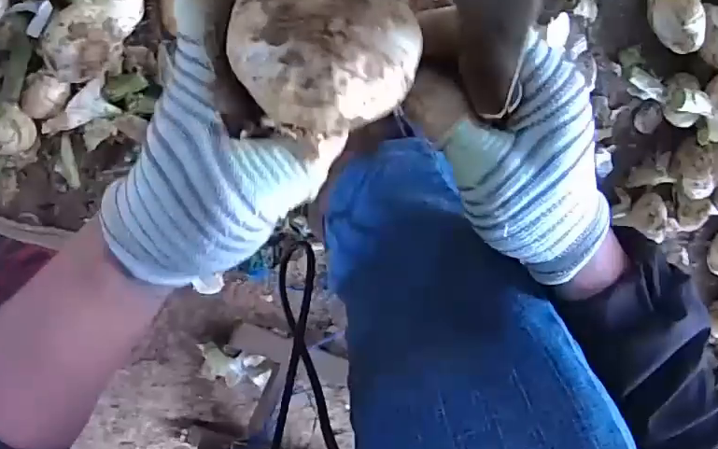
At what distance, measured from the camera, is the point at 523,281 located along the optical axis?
0.892ft

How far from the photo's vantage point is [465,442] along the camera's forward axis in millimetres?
217

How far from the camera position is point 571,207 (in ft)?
0.77

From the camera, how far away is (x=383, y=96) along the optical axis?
183 millimetres

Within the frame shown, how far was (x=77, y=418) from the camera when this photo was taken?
0.855ft

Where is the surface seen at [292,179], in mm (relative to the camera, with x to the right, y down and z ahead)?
(-23, -15, 196)

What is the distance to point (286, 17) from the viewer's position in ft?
0.56

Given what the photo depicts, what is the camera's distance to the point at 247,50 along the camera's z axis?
177mm

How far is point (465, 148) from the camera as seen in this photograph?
9.07 inches

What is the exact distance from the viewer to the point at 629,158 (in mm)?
530

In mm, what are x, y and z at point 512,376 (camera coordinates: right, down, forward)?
(69, 63, 234)

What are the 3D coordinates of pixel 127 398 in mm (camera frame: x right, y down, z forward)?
(-291, 233, 684)
